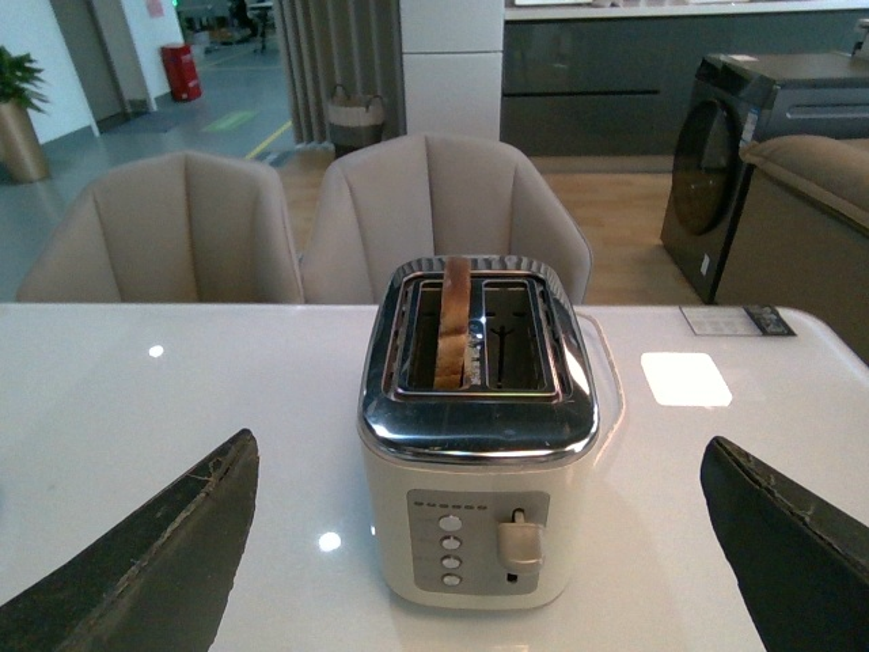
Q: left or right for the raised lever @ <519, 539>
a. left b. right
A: b
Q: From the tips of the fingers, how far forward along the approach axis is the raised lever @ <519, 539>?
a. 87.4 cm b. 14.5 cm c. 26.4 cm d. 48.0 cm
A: b
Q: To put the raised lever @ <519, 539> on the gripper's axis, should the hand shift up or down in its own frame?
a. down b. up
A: a
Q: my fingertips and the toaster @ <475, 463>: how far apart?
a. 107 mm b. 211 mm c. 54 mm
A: b
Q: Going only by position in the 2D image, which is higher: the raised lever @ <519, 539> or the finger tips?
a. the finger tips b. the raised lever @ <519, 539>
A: a
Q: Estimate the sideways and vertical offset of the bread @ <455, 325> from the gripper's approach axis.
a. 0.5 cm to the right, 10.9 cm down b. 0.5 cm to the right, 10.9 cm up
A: a
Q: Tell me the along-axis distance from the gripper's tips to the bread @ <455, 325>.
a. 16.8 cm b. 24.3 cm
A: b
